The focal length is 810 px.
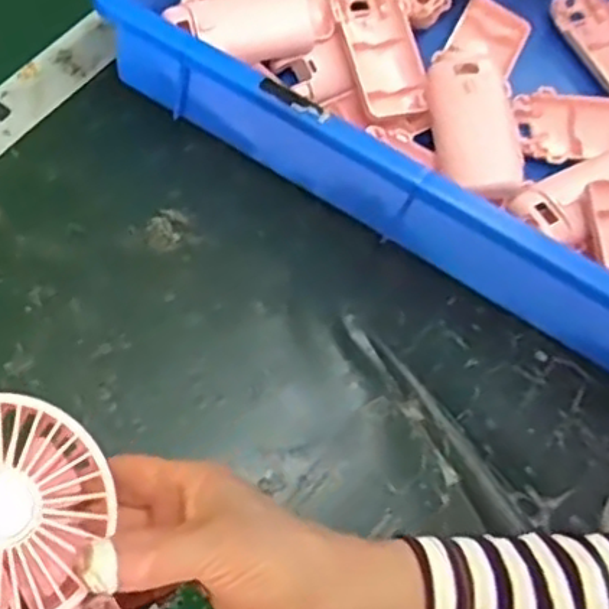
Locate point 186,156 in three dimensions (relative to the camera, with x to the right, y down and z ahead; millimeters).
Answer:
(-75, -93, 503)

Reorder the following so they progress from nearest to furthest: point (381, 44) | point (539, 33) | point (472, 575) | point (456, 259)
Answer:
point (472, 575) < point (456, 259) < point (381, 44) < point (539, 33)

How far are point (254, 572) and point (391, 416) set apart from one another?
17.9 cm

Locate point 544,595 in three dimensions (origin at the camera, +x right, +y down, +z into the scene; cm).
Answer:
(9.1, 11.5, 35.0)

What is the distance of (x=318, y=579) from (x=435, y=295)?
0.23 m

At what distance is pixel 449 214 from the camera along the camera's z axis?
17.55 inches

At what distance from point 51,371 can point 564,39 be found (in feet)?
1.40

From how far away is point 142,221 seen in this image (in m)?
0.48

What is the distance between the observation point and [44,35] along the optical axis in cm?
56.4

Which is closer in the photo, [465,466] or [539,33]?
[465,466]

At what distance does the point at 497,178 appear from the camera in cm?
52.1

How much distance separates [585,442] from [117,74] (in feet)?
1.16

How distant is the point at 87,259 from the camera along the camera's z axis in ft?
1.51

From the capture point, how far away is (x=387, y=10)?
1.782 feet

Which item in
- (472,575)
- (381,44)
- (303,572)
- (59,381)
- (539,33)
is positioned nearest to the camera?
(303,572)

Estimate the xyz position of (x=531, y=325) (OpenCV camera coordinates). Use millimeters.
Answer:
(125, 11, 505)

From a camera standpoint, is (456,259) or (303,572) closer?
(303,572)

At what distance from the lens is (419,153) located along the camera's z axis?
516mm

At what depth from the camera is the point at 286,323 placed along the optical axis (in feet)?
1.54

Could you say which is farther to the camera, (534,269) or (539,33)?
(539,33)

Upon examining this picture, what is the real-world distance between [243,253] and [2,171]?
155 millimetres

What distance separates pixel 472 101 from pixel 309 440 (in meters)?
0.23

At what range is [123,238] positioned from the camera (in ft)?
1.55
